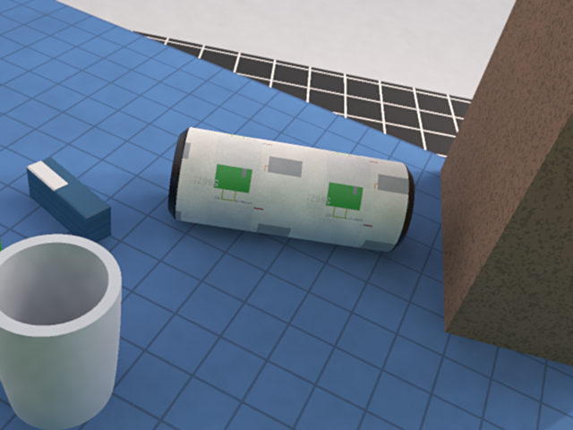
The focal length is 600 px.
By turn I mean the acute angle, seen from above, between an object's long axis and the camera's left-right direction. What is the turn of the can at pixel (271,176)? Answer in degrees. about 1 deg
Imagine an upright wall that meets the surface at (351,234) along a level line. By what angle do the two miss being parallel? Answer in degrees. about 6 deg
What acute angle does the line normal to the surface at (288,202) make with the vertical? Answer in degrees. about 65 deg
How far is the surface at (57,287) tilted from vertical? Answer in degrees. about 2 deg
